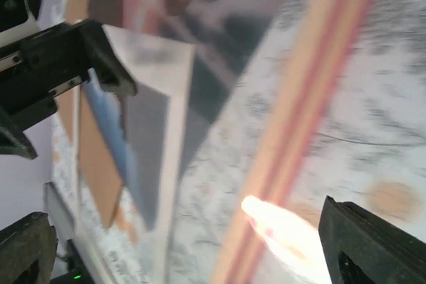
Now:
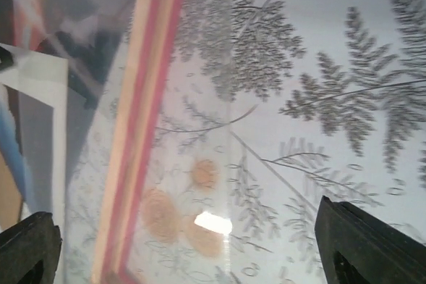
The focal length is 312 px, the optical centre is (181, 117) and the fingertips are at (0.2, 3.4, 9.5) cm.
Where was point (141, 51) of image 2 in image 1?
[318, 38]
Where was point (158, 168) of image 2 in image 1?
[313, 181]
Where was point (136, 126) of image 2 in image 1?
[292, 130]
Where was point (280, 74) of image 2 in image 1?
out of view
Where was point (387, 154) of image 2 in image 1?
out of view
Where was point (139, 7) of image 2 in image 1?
out of view
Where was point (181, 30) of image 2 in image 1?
[376, 13]
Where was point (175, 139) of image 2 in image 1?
[346, 150]
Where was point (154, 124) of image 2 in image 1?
[314, 129]
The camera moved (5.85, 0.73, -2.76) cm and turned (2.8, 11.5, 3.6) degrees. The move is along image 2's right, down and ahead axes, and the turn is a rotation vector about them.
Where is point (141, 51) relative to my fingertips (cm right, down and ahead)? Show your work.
In image 1: (318, 38)
Lens distortion: small
Without the rotation = (318, 38) rotated by (-2.8, -11.5, -3.6) degrees = (243, 52)
Parallax in x = 243 - 141 = 102 px
Pixels from centre = 243 - 181 = 62 px
Depth = (focal length × move right - pixels from centre × move ahead) / parallax = (312 × 5.85 - 62 × (-2.76)) / 102 = (1825.2 - (-171.12)) / 102 = 1996.32 / 102 = 19.6 cm
Right of the camera = (x - centre x) × depth / focal length = (141 - 181) × 19.6 / 312 = -2.5 cm
Down from the camera = (y - centre y) × depth / focal length = (51 - 117) × 19.6 / 312 = -4.1 cm
Offset = (right, down, depth) - fingertips = (-2.5, -4.1, 19.6) - (0.2, 3.4, 9.5) = (-2.7, -7.5, 10.1) cm
Between the fingers? no
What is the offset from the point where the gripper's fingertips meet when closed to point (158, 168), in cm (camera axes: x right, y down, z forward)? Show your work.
In image 1: (313, 181)
Lens distortion: small
Without the rotation = (313, 181) rotated by (-2.8, -11.5, -3.6) degrees = (249, 186)
Parallax in x = 249 - 158 = 91 px
Pixels from centre = 249 - 181 = 68 px
Depth = (focal length × move right - pixels from centre × move ahead) / parallax = (312 × 5.85 - 68 × (-2.76)) / 91 = (1825.2 - (-187.68)) / 91 = 2012.88 / 91 = 22.1 cm
Right of the camera = (x - centre x) × depth / focal length = (158 - 181) × 22.1 / 312 = -1.6 cm
Down from the camera = (y - centre y) × depth / focal length = (168 - 117) × 22.1 / 312 = 3.6 cm
Offset = (right, down, depth) - fingertips = (-1.6, 3.6, 22.1) - (0.2, 3.4, 9.5) = (-1.8, 0.2, 12.6) cm
Between the fingers? no
